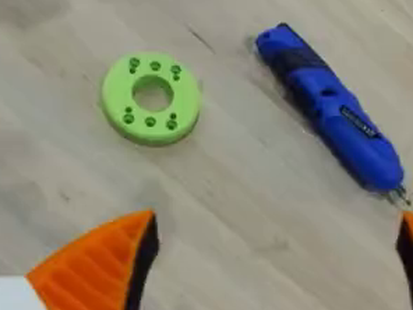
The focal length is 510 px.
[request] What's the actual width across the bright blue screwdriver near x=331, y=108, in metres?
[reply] 0.052
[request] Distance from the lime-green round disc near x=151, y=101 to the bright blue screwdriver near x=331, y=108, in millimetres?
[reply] 173
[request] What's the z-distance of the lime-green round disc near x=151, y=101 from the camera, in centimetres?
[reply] 48.6
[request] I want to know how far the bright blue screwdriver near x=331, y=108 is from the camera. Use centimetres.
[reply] 49.7
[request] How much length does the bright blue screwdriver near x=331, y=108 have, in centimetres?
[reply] 22.3
